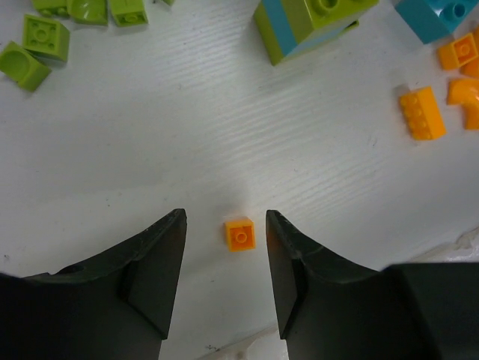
Prompt: distance from fingertips to the curved orange lego at x=462, y=89 in m? Just the number.
Response: 0.176

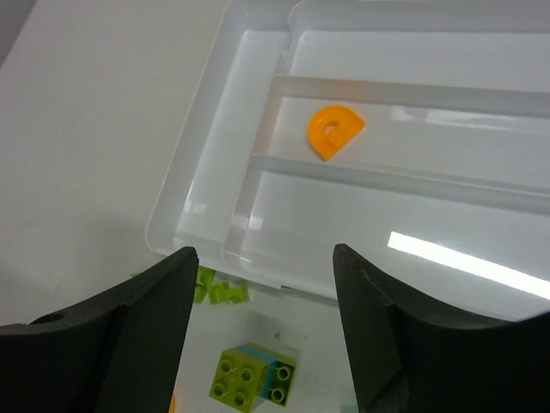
Prompt: distance from fingertips to the white tray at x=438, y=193 in m? Just the number.
Response: 0.189

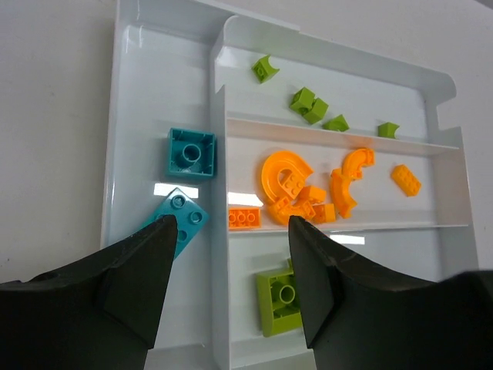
Prompt: distance from fingertips to the lime green lego at x=276, y=288 in m? Just the number.
Response: 0.096

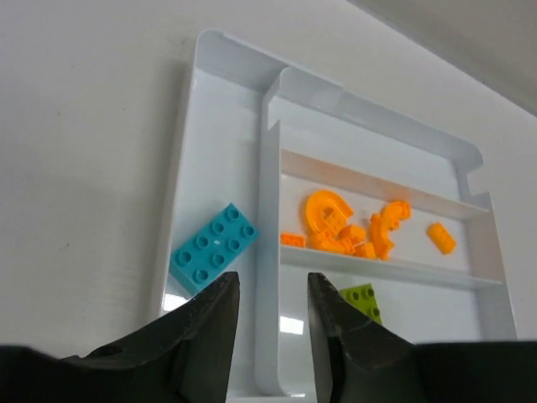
Prompt: distance from fingertips to the small orange lego at x=440, y=235 in m? Just the number.
Response: 0.294

